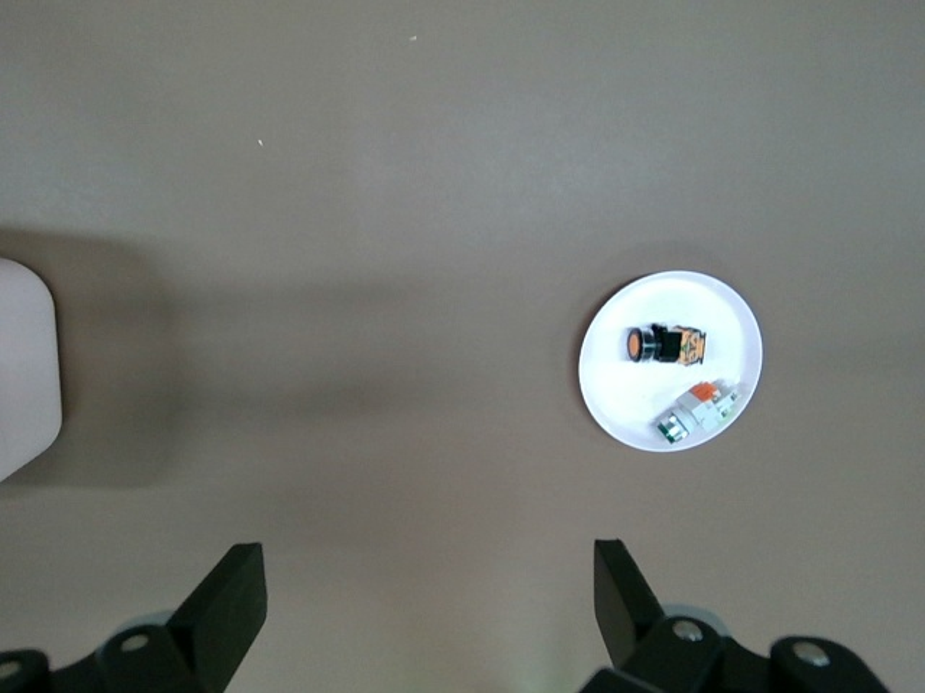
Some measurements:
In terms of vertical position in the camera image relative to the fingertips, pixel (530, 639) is further down.
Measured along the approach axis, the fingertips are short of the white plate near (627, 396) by 40.8 cm.
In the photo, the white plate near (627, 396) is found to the right of the gripper.
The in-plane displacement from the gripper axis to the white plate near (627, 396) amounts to 18.1 cm to the right and 3.7 cm down.
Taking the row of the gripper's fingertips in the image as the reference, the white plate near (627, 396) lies above it.
